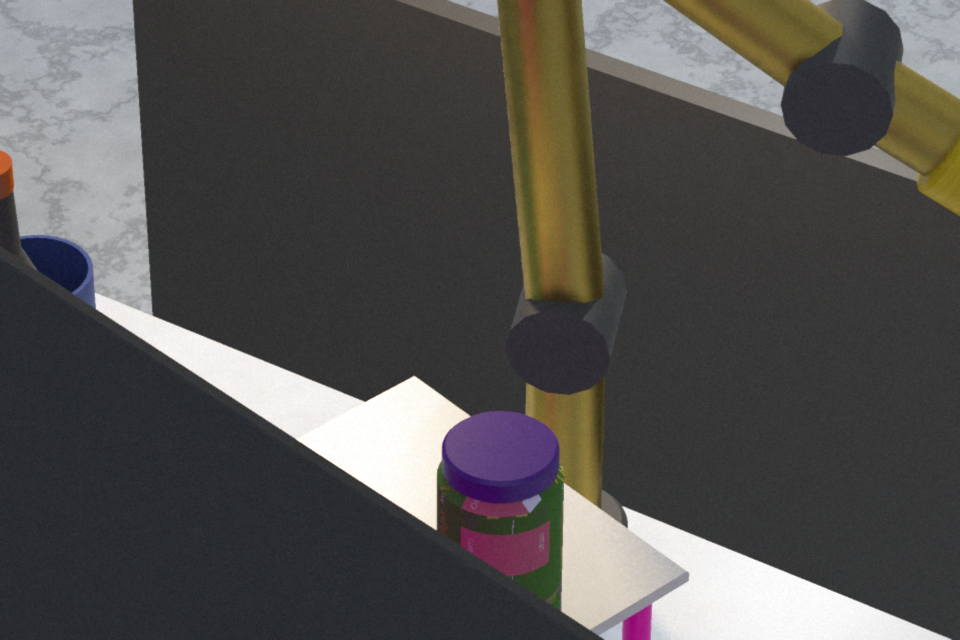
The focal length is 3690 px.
Distance of the jar at pixel x=505, y=497 relative to the point at x=447, y=574, in meters? A rough figure will do. Reply in plain English.
Answer: The distance is about 0.2 m.
How much further from the camera does the point at x=888, y=616 appear to be than the jar at pixel x=505, y=497, in meters? A rough figure will do. Reply in plain English.
Answer: Close to 0.4 m.
What is the depth separation between the point at x=447, y=574 and the point at x=85, y=282, the farther of the two, in meters? A rough figure will do. Reply in plain English.
Answer: Around 0.7 m, I think.
Depth of the point at x=420, y=513 from the viewer, in meters? A rough figure will do. Reply in plain English.
Answer: It's 2.1 m away.
Tell me how far into the scene the point at x=621, y=514 sits, measured from the camera. (Unit: meters) A rough figure will do. Reply in plain English.
Answer: It's about 2.3 m away.
How far is the point at x=294, y=254 from me, looking through this camera, in meters? A rough figure will do. Reply in plain English.
Answer: Somewhere near 2.9 m.
